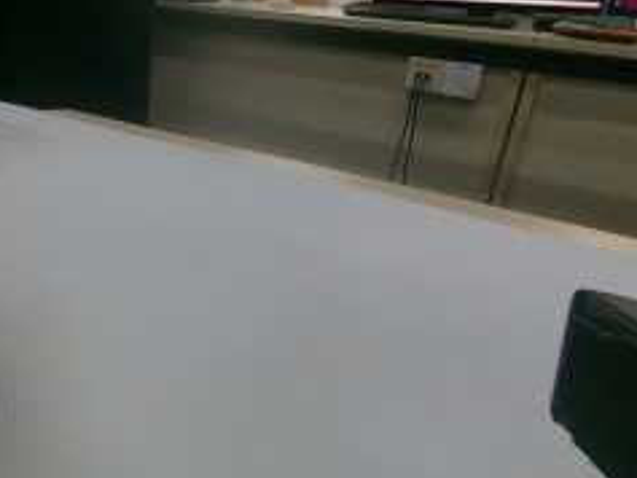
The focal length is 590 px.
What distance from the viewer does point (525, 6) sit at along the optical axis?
1.705m

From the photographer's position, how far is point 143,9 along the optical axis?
1361 mm

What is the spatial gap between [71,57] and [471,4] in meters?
1.117

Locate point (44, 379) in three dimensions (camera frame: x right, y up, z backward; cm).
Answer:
(-11.2, -5.8, -22.3)

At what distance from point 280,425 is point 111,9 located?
129.3 centimetres

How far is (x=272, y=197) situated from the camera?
45.3cm

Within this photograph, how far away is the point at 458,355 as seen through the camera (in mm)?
286

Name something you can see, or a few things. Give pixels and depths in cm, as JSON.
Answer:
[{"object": "bare white tabletop", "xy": [275, 393], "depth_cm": 23.9}]

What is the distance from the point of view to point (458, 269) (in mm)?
374

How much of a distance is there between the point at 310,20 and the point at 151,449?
1.453 meters

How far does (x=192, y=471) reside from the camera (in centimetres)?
19.3

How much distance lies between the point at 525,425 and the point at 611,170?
1341 millimetres

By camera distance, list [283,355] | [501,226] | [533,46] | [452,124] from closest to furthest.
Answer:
[283,355] → [501,226] → [533,46] → [452,124]

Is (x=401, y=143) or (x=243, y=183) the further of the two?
(x=401, y=143)

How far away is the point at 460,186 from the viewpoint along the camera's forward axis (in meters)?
1.563

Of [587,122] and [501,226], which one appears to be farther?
[587,122]

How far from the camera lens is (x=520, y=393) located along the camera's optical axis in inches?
10.42

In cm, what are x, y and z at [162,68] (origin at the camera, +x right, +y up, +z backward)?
(-48.0, 52.4, -176.7)
